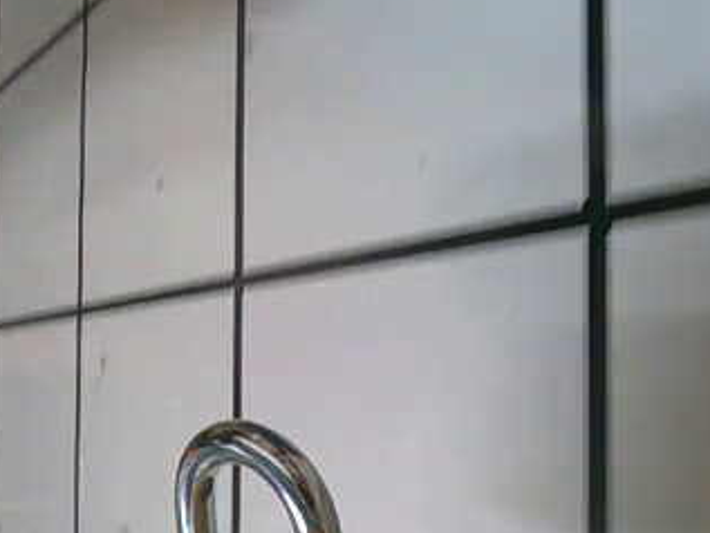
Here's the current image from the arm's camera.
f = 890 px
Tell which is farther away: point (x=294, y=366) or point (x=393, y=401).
Point (x=294, y=366)
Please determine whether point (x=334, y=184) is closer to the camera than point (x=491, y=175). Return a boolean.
False
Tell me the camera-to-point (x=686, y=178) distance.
12.2 cm
